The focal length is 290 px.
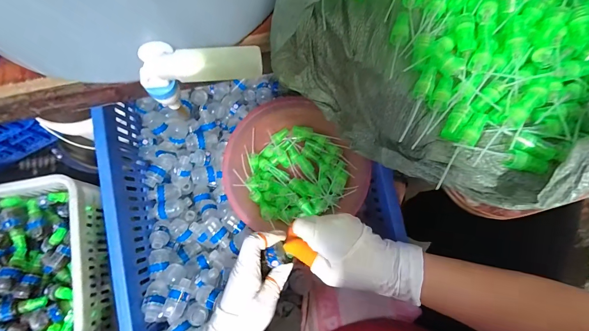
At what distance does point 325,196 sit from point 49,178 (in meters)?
0.509

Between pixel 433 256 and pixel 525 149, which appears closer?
pixel 525 149

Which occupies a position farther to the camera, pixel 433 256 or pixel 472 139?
pixel 433 256

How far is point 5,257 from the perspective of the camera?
532 millimetres

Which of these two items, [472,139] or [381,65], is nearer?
[472,139]

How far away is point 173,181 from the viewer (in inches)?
20.71

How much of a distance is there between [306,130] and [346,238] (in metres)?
0.268

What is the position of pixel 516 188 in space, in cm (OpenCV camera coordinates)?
(21.9, 2.2, 28.7)

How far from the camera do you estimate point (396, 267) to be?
31.3cm

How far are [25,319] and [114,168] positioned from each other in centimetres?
32.8

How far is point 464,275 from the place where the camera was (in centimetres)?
39.7

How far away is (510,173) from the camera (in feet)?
0.946

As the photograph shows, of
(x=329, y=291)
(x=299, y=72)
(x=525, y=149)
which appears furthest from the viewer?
(x=329, y=291)

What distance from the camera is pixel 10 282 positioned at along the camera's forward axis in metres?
0.503

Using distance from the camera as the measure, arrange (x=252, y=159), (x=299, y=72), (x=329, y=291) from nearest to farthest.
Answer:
(x=299, y=72)
(x=329, y=291)
(x=252, y=159)

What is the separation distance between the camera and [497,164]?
0.961ft

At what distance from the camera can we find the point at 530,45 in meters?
0.301

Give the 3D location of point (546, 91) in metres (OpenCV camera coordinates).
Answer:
(0.249, -0.073, 0.288)

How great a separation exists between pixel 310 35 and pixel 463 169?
22.1cm

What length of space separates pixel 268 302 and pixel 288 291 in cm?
10.0

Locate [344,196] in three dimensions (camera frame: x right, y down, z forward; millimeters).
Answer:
(83, 52, 487)

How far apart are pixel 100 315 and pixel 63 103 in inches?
16.43

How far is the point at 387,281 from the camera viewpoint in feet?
1.025
